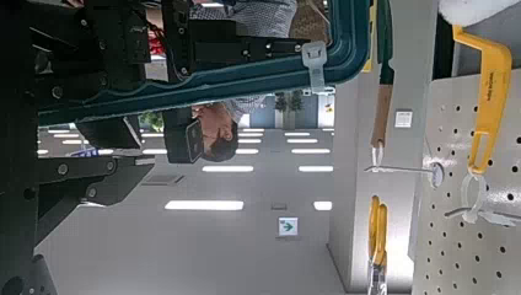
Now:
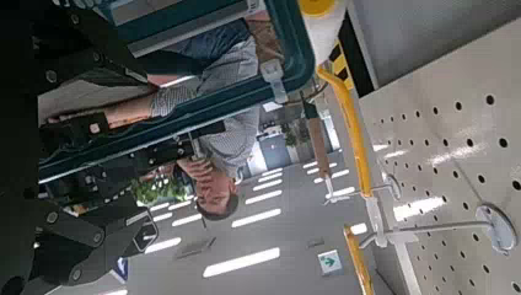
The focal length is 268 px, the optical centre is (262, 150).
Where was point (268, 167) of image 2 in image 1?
[251, 125]
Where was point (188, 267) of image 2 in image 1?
[152, 196]
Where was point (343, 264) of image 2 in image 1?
[299, 232]
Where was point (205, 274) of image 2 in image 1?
[167, 207]
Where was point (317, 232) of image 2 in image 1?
[283, 198]
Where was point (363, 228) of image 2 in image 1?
[328, 205]
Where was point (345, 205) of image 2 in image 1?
[316, 181]
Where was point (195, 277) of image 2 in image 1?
[157, 206]
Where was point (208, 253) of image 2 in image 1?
[173, 188]
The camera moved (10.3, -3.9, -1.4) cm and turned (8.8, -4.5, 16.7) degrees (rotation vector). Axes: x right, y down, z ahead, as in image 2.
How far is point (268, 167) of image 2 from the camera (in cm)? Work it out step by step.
Match in image 1: (251, 125)
Lens distortion: small
Corrected for the turn = (251, 125) rotated by (-8.8, 4.5, -16.7) degrees = (271, 167)
Parallax in x = 271 − 268 = 3 px, too small to triangulate
Estimated depth ≈ 693.1 cm
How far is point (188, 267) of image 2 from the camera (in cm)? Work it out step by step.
Match in image 1: (152, 196)
Lens distortion: small
Corrected for the turn = (152, 196) rotated by (-8.8, 4.5, -16.7) degrees = (195, 265)
Parallax in x = 195 − 188 = 7 px, too small to triangulate
Estimated depth ≈ 426.4 cm
